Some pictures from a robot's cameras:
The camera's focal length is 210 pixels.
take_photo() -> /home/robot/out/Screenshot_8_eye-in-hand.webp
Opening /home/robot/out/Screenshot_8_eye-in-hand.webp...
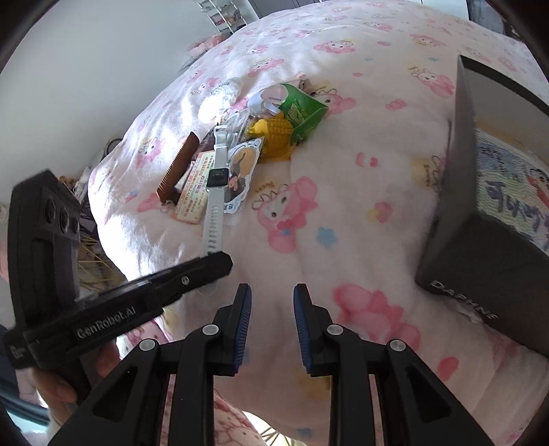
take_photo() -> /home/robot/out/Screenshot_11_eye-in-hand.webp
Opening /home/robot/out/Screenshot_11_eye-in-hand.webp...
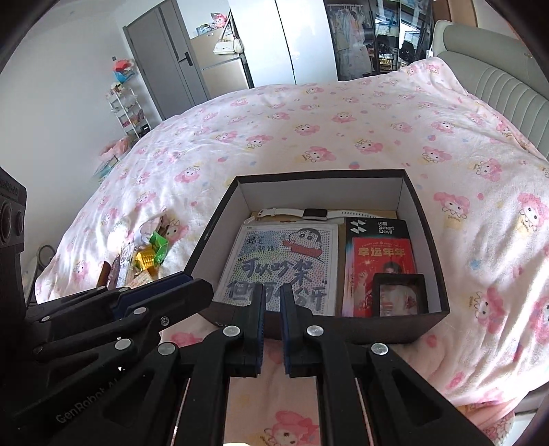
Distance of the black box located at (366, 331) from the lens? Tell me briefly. Approximately 18.4 cm.
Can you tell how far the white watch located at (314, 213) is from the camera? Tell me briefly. I'd say 36.7 cm.
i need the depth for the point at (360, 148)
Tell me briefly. Around 50.0 cm.
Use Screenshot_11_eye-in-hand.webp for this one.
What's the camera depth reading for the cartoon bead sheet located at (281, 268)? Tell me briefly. About 29.8 cm.
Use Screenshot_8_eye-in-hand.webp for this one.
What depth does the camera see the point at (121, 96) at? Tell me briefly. It's roughly 119.8 cm from the lens.
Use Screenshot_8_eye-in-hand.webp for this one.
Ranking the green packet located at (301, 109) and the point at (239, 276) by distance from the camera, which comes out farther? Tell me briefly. The green packet located at (301, 109) is more distant.
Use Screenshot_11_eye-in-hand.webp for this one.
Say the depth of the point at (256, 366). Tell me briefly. 6.5 cm from the camera.
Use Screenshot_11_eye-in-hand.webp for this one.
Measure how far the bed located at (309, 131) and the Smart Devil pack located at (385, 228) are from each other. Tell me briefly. About 44.5 cm, straight-line.
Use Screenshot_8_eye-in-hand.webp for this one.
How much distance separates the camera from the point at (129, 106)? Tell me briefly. Somewhere near 130.8 cm.
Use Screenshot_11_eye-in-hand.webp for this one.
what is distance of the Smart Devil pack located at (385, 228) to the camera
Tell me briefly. The depth is 29.4 cm.
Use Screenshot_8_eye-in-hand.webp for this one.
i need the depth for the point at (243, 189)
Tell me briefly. About 22.4 cm.
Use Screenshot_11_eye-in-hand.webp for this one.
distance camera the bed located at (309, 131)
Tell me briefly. Approximately 60.1 cm.
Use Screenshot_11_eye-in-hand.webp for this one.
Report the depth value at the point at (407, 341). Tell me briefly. Depth: 19.8 cm.
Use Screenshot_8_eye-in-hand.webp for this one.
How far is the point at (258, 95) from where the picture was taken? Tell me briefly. 29.8 cm or so.
